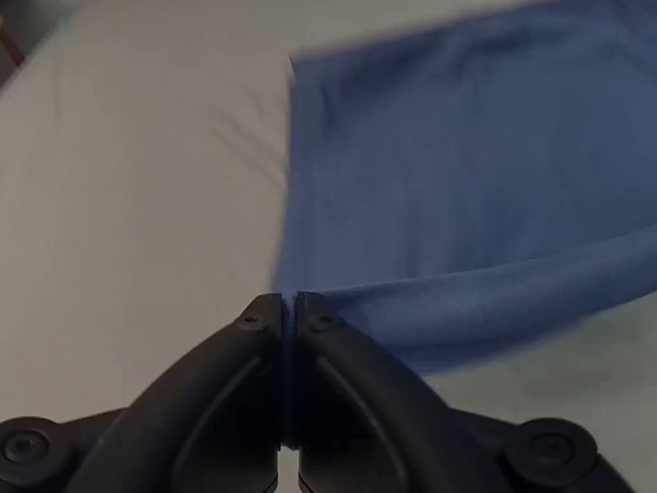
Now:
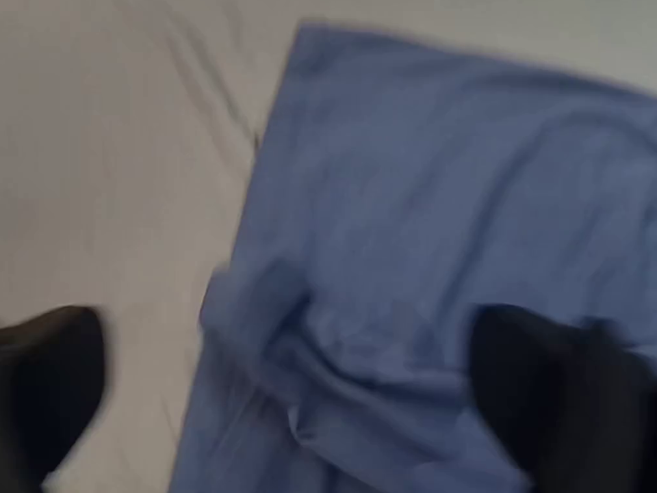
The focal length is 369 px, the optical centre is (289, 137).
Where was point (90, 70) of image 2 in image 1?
[147, 157]
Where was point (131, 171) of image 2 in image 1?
[217, 218]
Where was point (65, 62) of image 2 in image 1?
[122, 156]
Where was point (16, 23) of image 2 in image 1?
[55, 135]
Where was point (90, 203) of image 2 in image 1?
[194, 249]
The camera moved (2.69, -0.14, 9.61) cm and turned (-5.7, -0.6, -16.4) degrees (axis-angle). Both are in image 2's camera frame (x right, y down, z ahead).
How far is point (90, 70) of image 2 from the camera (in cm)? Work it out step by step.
Same point in image 1: (147, 157)
Lens distortion: too large to triangulate
Depth by eye: about 28.5 cm
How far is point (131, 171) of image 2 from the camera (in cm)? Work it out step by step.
Same point in image 1: (217, 218)
Lens distortion: too large to triangulate
Depth by eye: about 21.6 cm
